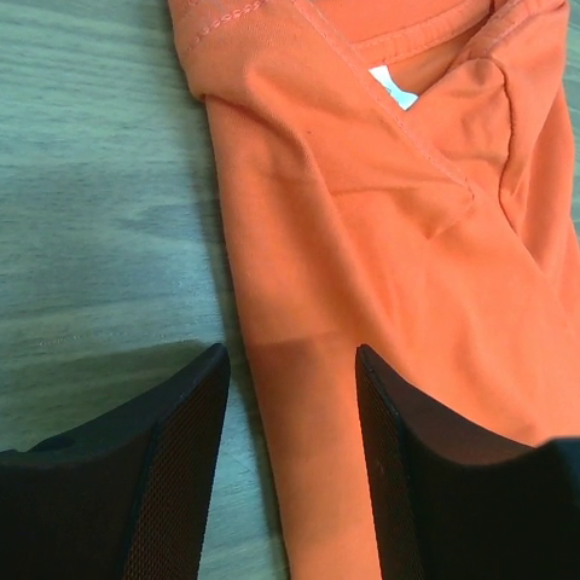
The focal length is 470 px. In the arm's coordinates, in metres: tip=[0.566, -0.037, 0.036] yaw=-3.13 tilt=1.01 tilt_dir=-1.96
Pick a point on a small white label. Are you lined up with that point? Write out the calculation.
Small white label: pixel (406, 99)
Going straight down, the gripper lands at: (289, 348)
Error right in the picture ≈ 0.052 m
Error up in the picture ≈ 0.090 m
Picture right, in the arm's axes = (cos(yaw), sin(yaw)) = (cos(-3.13), sin(-3.13)) = (-1.000, -0.012)
Picture up, in the arm's axes = (-sin(yaw), cos(yaw)) = (0.012, -1.000)
Move = error right × picture right + error up × picture up = 0.052 × (-1.000, -0.012) + 0.090 × (0.012, -1.000) = (-0.051, -0.091) m
Goal = tip + move = (0.566, -0.037) + (-0.051, -0.091) = (0.515, -0.128) m
Distance to move = √((-0.051)² + (-0.091)²) = 0.104 m
Lined up (within 0.02 m)? 0.104 ≥ 0.02, so no
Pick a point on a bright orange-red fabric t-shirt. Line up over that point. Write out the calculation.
Bright orange-red fabric t-shirt: pixel (409, 232)
Going straight down, the gripper lands at: (289, 348)
Error right in the picture ≈ 0.051 m
Error up in the picture ≈ 0.039 m
Picture right, in the arm's axes = (cos(yaw), sin(yaw)) = (cos(-3.13), sin(-3.13)) = (-1.000, -0.012)
Picture up, in the arm's axes = (-sin(yaw), cos(yaw)) = (0.012, -1.000)
Move = error right × picture right + error up × picture up = 0.051 × (-1.000, -0.012) + 0.039 × (0.012, -1.000) = (-0.051, -0.040) m
Goal = tip + move = (0.566, -0.037) + (-0.051, -0.040) = (0.515, -0.077) m
Distance to move = √((-0.051)² + (-0.040)²) = 0.065 m
Lined up before moving (within 0.02 m)? 0.065 ≥ 0.02, so no
